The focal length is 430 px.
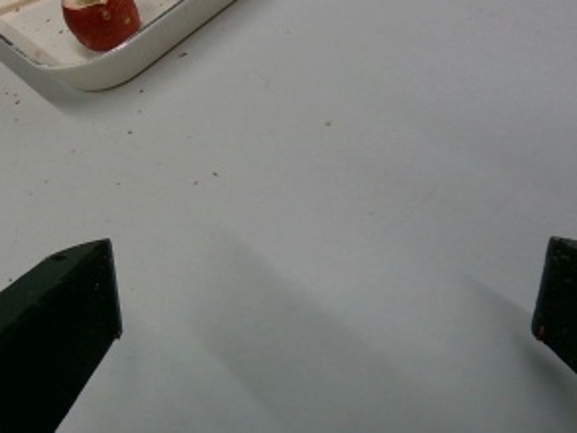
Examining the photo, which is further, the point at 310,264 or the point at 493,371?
the point at 310,264

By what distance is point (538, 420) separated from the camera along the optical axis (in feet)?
0.307

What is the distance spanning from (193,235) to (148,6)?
13.4 cm

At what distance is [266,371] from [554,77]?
13.4 centimetres

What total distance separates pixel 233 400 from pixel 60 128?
134mm

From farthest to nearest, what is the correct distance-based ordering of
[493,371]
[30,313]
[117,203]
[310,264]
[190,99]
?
1. [190,99]
2. [117,203]
3. [310,264]
4. [493,371]
5. [30,313]

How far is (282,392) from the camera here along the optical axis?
10.6 cm

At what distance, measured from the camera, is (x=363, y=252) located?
12.2 cm

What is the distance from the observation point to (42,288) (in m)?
0.068

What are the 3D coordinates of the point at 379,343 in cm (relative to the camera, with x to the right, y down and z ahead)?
(2.3, 3.2, 10.8)

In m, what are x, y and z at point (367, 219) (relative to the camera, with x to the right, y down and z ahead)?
(0.023, 0.001, 0.128)

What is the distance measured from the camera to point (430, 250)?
11.9 cm

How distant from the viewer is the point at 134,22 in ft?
0.627

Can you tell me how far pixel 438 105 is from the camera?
0.483 feet

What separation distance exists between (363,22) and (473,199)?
9.5cm

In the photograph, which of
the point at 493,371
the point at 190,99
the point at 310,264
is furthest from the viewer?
the point at 190,99

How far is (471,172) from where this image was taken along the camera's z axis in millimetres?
131

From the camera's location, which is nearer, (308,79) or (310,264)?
(310,264)

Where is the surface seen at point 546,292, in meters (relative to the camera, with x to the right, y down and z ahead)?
(0.049, 0.014, 0.081)

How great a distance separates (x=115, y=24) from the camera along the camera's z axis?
18.4 centimetres

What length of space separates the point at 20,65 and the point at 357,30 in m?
0.161

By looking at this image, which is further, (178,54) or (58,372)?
(178,54)

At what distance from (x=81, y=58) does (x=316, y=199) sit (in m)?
0.137
